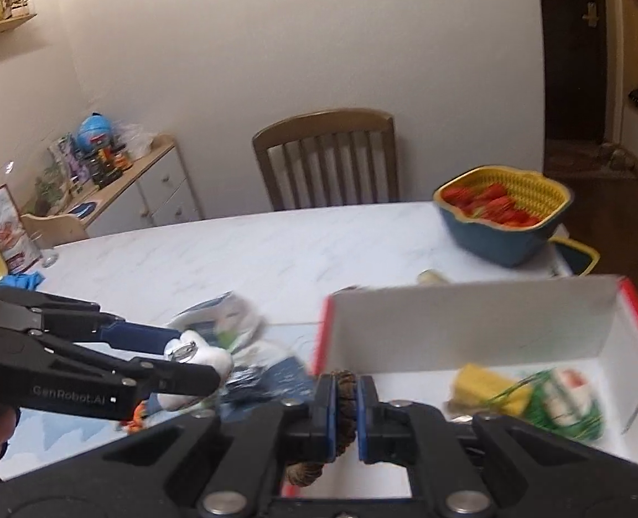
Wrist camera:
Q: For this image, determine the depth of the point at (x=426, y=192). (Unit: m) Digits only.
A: 1.42
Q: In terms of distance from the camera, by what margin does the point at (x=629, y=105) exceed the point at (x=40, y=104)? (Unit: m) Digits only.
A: 1.05
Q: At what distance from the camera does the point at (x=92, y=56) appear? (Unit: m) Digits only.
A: 1.26
